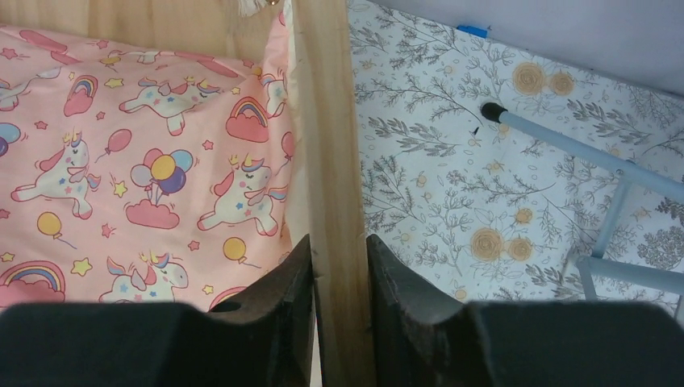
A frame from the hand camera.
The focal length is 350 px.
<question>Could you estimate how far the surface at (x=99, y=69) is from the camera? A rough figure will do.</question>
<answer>9 in</answer>
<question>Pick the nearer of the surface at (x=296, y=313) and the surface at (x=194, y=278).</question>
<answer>The surface at (x=296, y=313)</answer>
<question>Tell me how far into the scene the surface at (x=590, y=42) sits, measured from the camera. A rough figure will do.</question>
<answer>15 in</answer>
